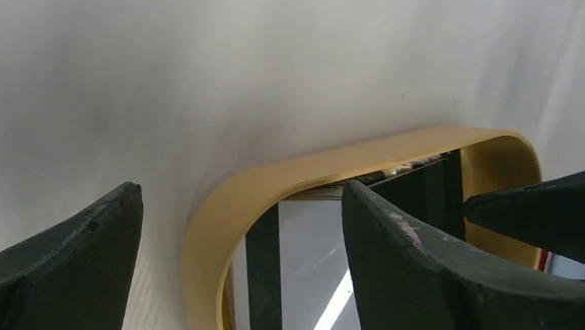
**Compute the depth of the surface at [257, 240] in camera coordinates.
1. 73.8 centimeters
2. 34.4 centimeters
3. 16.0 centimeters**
3

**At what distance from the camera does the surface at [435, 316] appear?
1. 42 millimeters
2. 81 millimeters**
2

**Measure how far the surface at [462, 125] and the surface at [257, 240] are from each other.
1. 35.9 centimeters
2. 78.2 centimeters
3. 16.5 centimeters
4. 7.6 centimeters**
3

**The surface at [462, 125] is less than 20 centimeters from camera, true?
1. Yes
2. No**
2

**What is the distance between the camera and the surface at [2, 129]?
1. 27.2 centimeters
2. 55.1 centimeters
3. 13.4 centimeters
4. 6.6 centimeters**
3

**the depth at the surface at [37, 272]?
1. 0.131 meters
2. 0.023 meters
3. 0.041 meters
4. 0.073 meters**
4

